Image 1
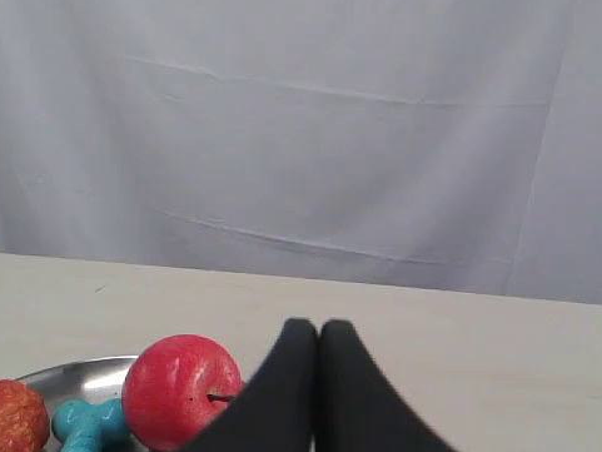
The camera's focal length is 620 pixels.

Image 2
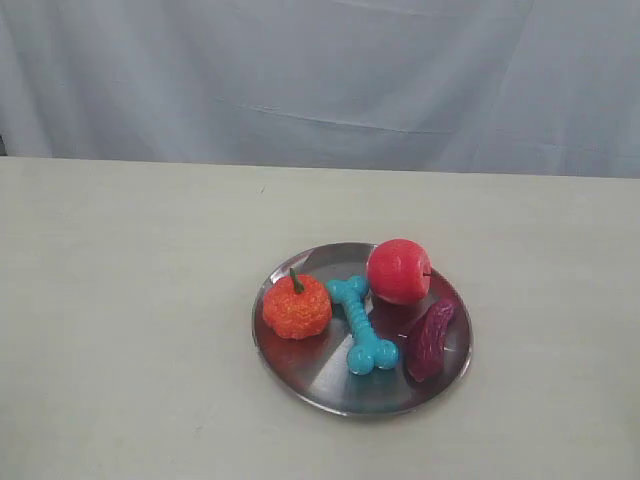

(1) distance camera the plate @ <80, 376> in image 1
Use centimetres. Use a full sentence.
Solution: In camera coordinates, the plate @ <80, 376> in image 1 has a depth of 52.3 cm.
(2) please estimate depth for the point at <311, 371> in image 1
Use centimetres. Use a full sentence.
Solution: From the lens, the point at <311, 371> in image 1 is about 9.5 cm away.
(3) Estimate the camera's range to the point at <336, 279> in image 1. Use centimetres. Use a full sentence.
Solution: From the lens, the point at <336, 279> in image 1 is about 112.9 cm away.
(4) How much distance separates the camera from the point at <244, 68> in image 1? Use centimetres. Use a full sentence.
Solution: The depth of the point at <244, 68> in image 1 is 102.4 cm.
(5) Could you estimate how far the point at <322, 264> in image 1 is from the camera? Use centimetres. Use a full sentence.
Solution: Along the camera's viewing axis, the point at <322, 264> in image 1 is 112.4 cm out.
